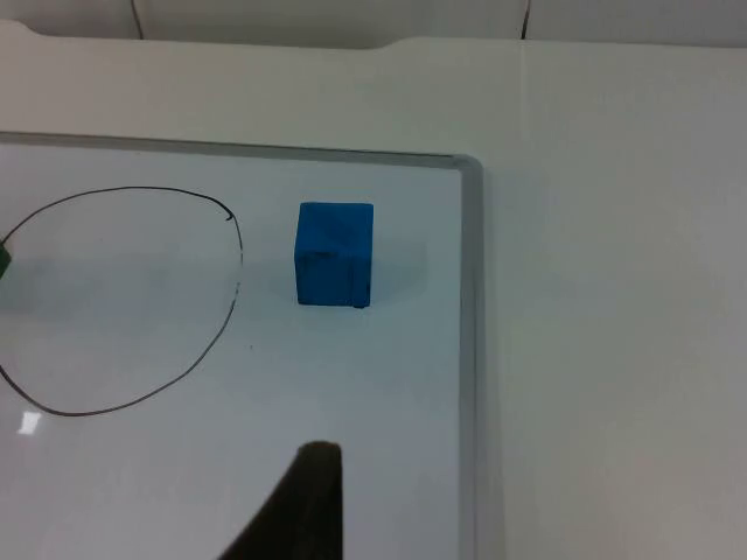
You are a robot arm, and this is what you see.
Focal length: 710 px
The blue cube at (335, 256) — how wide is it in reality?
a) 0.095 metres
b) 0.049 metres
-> b
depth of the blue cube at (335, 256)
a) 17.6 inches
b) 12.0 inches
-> a
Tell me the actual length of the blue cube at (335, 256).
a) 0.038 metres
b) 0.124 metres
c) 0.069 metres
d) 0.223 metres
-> c
